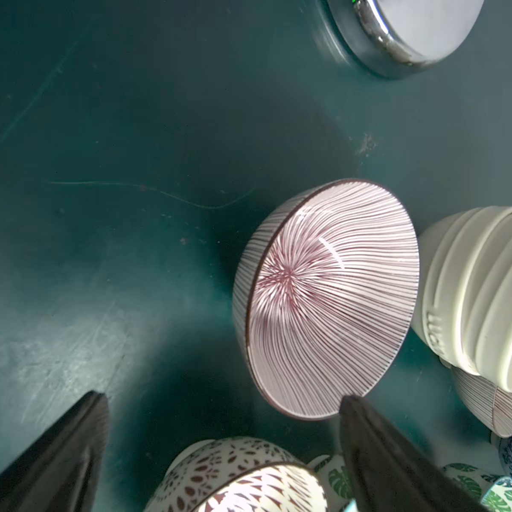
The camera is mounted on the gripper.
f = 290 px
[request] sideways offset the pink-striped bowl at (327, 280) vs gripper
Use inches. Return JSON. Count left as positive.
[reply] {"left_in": -2.6}
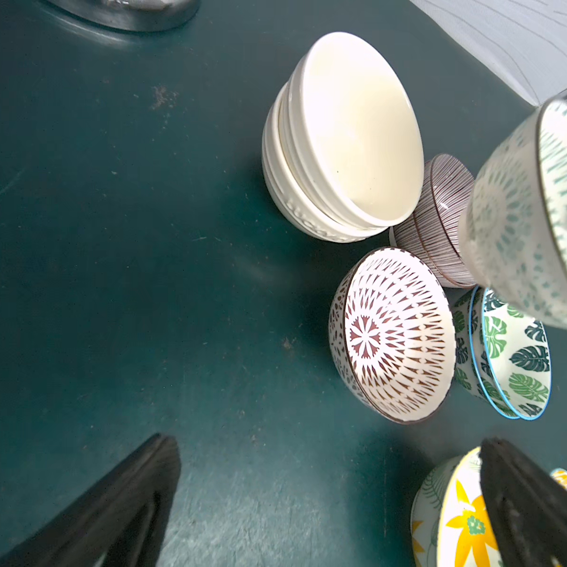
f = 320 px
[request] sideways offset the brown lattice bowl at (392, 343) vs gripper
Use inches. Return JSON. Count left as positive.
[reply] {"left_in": -2.0}
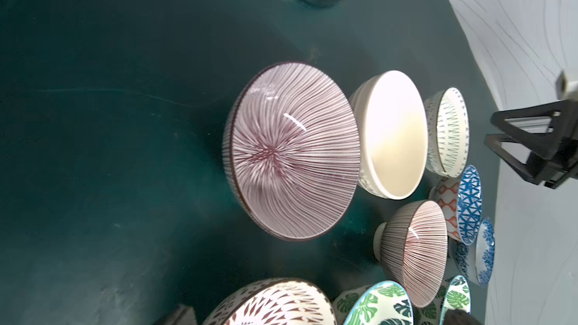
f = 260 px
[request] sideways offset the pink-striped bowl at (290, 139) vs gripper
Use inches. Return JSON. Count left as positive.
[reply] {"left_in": 0.9}
